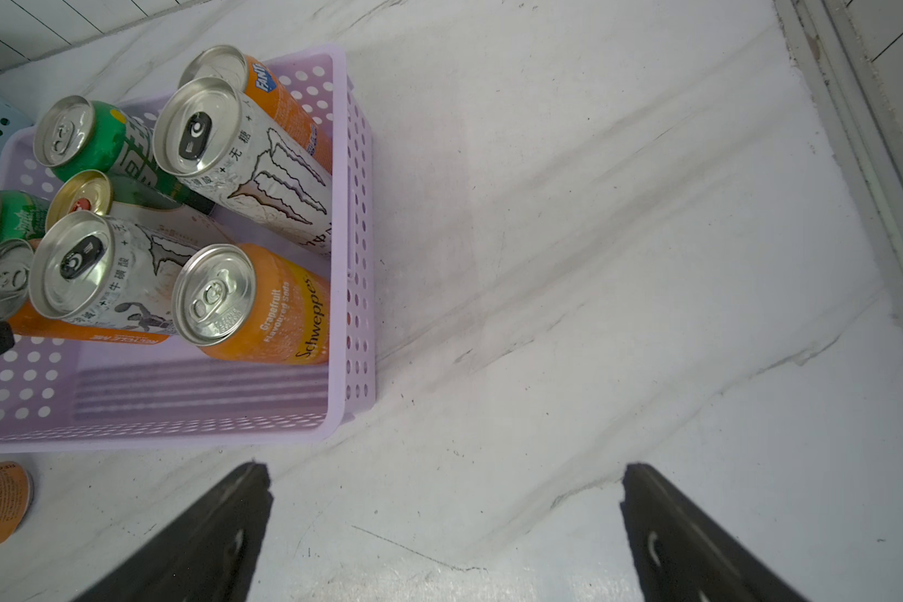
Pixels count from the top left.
What's the sideways correction so the jaws line up with the basket at [354, 263]? Tell me briefly.
Answer: From here, 0.063m to the left.
What's the forward offset of the basket at [354, 263] from the fingertips along the tool axis? Tell me briefly.
Answer: I'd say 0.160m.
